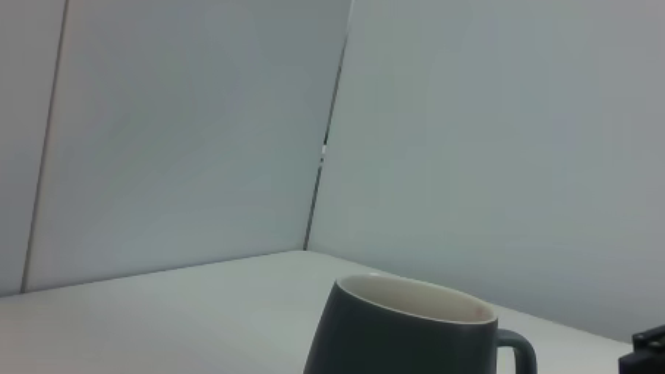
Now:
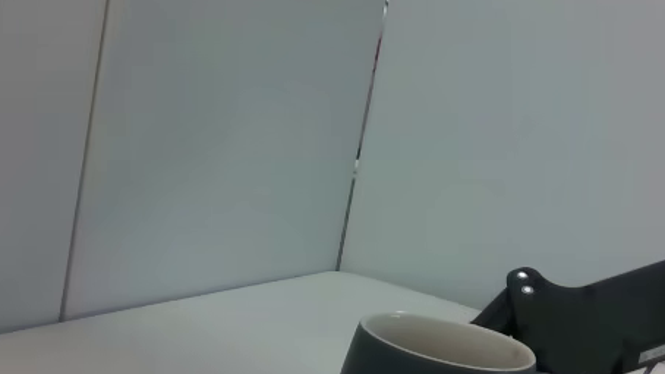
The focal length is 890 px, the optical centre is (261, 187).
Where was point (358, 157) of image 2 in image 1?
[325, 143]
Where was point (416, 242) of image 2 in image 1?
[382, 224]
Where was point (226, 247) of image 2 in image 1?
[191, 224]
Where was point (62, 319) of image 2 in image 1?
[23, 290]
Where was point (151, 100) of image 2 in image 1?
[115, 74]
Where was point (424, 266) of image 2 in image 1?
[388, 247]
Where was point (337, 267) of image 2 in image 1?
[305, 246]
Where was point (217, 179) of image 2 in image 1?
[182, 156]
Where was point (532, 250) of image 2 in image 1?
[494, 231]
